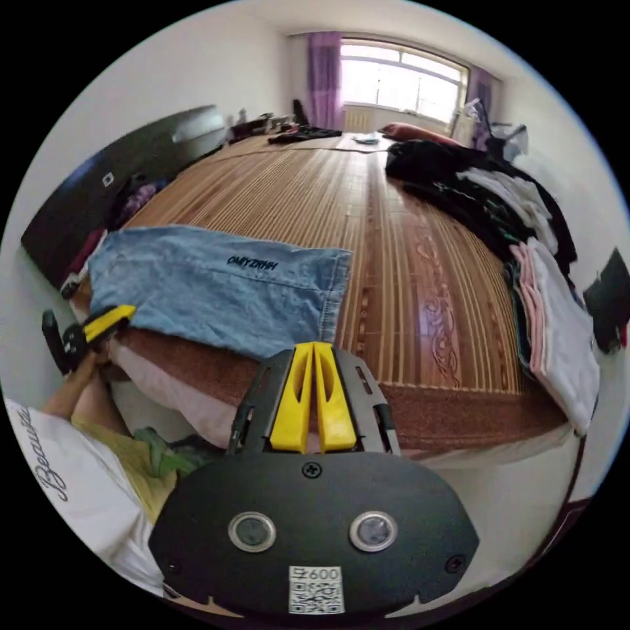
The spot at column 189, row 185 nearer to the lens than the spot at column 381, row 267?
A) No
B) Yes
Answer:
A)
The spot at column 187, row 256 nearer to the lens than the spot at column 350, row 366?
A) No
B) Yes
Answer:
A)
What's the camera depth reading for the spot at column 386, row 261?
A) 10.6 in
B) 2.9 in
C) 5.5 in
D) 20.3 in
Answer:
A)
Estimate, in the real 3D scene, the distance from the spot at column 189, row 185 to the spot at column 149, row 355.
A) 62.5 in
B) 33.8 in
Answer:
B)
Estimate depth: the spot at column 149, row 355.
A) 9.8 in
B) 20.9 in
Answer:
A)
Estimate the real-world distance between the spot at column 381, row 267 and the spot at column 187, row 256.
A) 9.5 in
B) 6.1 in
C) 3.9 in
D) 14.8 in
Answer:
D)
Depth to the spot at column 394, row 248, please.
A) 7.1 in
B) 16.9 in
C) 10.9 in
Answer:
C)
